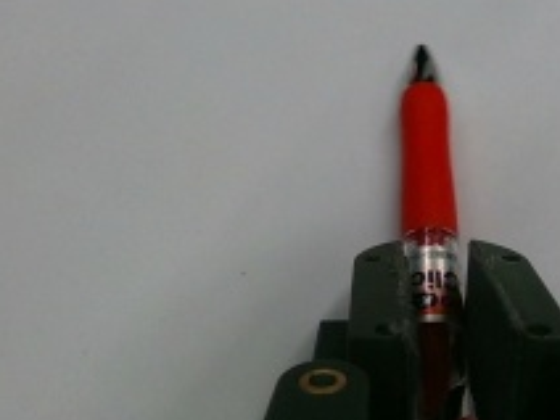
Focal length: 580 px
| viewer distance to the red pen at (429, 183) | 0.104m. |
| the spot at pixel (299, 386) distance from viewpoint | 0.068m. |
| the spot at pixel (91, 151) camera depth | 0.162m. |
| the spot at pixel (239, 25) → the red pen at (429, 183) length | 0.095m. |
